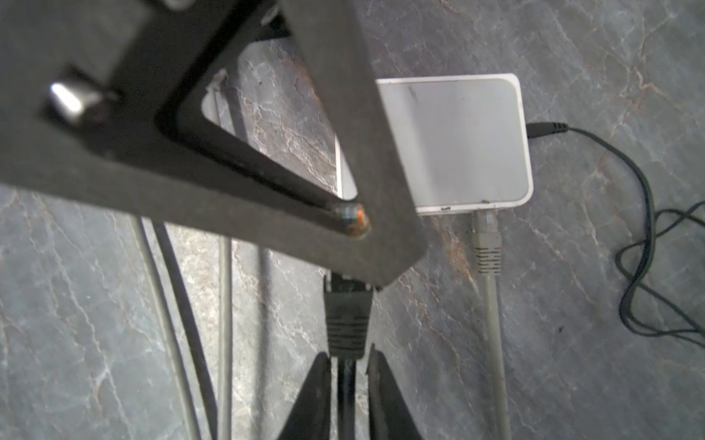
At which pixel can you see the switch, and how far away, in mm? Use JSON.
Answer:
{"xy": [454, 142], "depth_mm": 149}

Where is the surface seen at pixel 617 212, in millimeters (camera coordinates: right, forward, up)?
(161, 173, 5)

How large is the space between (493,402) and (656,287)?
0.118m

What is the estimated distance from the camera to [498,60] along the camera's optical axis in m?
0.177

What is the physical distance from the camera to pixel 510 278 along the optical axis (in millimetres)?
167

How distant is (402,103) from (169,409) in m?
0.201

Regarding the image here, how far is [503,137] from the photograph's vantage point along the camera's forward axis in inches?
5.90

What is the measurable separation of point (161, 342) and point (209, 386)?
36 mm

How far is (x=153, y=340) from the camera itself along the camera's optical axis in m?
0.157

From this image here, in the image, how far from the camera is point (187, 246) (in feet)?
0.528

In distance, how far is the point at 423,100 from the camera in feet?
0.492

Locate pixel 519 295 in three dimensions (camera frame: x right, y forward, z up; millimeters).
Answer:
(97, 166, -41)

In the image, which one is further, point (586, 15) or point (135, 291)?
point (586, 15)

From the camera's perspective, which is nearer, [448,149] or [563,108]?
[448,149]

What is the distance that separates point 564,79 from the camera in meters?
0.178

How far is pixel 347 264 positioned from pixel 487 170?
0.117m

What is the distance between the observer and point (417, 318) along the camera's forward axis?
0.163 meters
